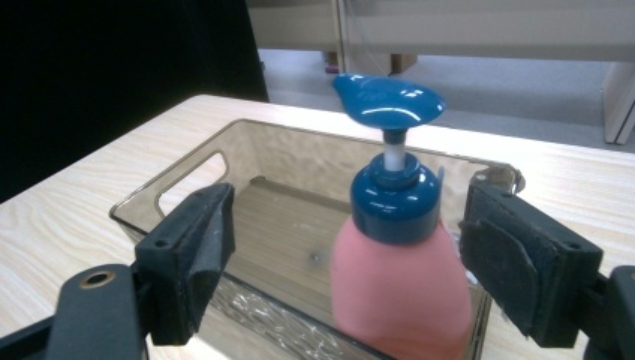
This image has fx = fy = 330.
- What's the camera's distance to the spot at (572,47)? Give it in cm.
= 123.3
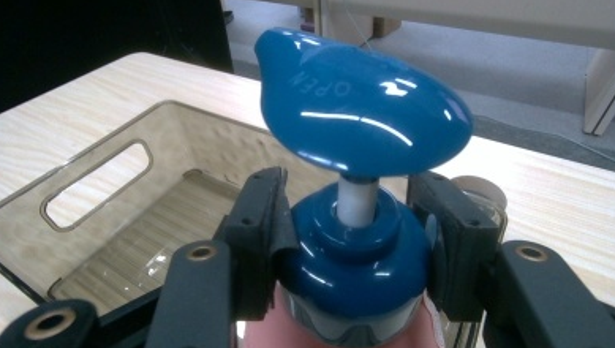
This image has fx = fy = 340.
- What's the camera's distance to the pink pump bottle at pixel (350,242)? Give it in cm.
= 7.2
